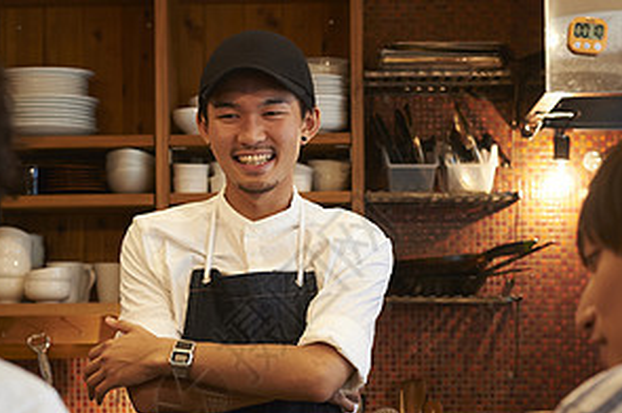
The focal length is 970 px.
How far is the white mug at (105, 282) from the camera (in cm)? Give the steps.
Edges: (106, 262), (108, 303)
Physical size ≈ 13.8 cm
Size in pixels = √((108 − 106)² + (303 − 262)²) = 41 px
Distance from the camera = focal length × physical size ÷ size in pixels = 970 × 13.8 ÷ 41 = 326.5 cm
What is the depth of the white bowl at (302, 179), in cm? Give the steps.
Edges: (302, 163), (302, 193)
Physical size ≈ 9.5 cm
Size in pixels = 193 − 163 = 30 px
Distance from the camera = focal length × physical size ÷ size in pixels = 970 × 9.5 ÷ 30 = 307.2 cm
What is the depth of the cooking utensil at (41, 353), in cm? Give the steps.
Edges: (44, 333), (48, 384)
Physical size ≈ 7.8 cm
Size in pixels = √((48 − 44)² + (384 − 333)²) = 51 px
Distance from the camera = focal length × physical size ÷ size in pixels = 970 × 7.8 ÷ 51 = 148.4 cm
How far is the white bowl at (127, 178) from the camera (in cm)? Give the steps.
Edges: (106, 179), (153, 179)
Physical size ≈ 15.5 cm
Size in pixels = 153 − 106 = 47 px
Distance from the camera = focal length × physical size ÷ size in pixels = 970 × 15.5 ÷ 47 = 319.9 cm
